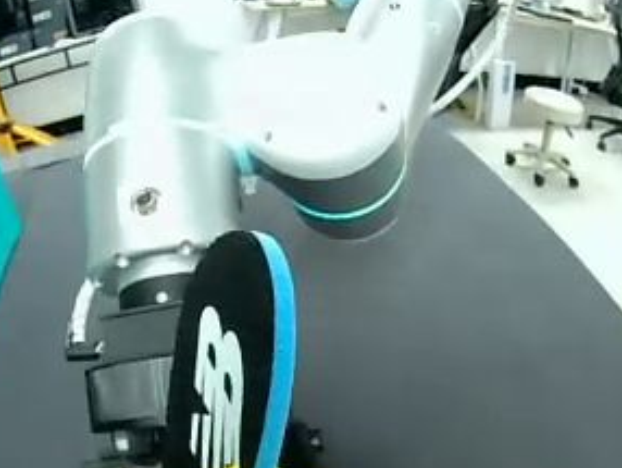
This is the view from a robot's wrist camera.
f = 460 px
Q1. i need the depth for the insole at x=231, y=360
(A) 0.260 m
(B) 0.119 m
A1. (B) 0.119 m

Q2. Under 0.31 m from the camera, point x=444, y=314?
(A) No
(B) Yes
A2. (A) No

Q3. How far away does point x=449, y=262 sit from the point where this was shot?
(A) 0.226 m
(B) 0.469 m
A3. (B) 0.469 m

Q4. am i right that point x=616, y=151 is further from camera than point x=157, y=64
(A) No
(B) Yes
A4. (B) Yes

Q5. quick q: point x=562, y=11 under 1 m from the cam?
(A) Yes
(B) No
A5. (B) No

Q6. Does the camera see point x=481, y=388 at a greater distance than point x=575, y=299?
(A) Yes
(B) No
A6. (B) No

